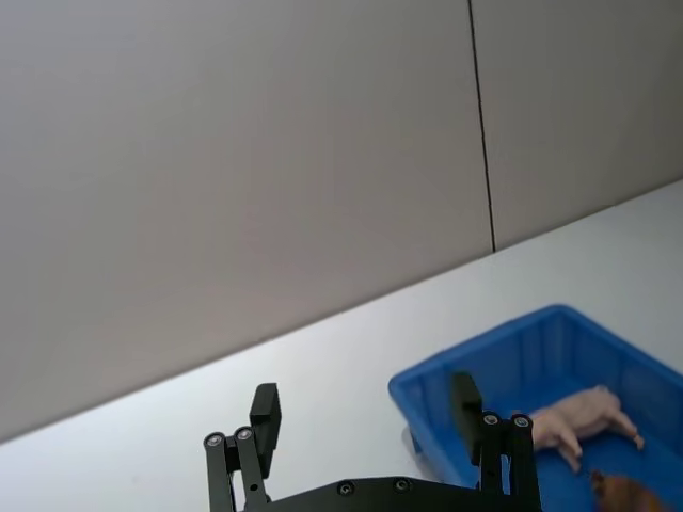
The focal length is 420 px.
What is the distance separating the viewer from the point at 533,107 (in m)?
0.553

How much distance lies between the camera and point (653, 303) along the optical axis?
43.9cm

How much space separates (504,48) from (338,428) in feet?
1.567

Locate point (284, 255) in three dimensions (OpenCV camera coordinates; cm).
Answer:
(-7.2, 0.7, 51.7)

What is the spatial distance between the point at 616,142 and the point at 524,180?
160 millimetres

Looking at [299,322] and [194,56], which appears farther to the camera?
[299,322]

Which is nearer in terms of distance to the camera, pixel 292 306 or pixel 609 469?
pixel 609 469

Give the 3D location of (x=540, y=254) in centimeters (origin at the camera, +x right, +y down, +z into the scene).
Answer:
(27.3, 0.6, 57.9)

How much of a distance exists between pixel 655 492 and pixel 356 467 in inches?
8.28

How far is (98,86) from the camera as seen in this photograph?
0.400 meters

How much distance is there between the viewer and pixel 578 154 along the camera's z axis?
60.2 cm

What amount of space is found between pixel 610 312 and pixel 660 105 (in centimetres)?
37.0

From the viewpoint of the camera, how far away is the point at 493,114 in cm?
54.0

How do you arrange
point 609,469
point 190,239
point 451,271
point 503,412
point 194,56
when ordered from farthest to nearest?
point 451,271, point 190,239, point 194,56, point 503,412, point 609,469

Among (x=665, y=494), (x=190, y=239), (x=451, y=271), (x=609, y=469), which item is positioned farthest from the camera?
(x=451, y=271)

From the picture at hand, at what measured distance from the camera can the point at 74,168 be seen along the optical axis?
1.360ft

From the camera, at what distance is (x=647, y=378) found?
0.962 ft

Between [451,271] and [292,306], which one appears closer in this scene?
[292,306]

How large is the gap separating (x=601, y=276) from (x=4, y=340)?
2.212ft

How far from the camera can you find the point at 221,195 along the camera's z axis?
471 mm

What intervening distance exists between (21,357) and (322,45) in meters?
0.470

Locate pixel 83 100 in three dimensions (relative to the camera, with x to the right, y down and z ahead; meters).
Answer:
(-0.249, -0.143, 0.399)

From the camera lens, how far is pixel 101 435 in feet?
1.434
